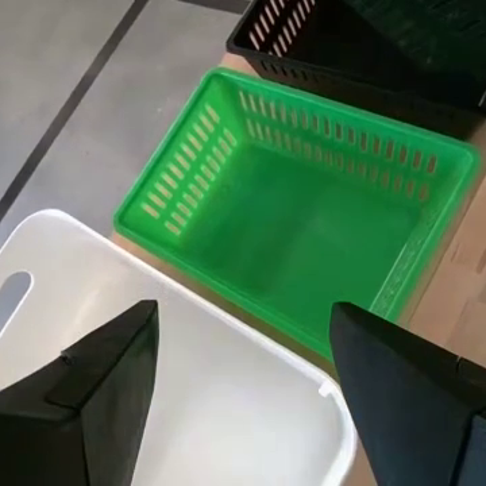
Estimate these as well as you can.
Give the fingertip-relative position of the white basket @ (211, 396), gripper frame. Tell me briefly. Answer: It's 0.012 metres to the left, 0.112 metres down and 0.112 metres forward.
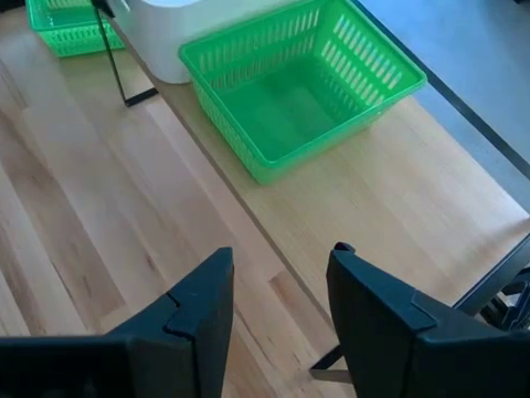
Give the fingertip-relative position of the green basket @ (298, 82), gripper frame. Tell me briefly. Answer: It's 0.034 metres to the right, 0.041 metres up and 0.252 metres forward.
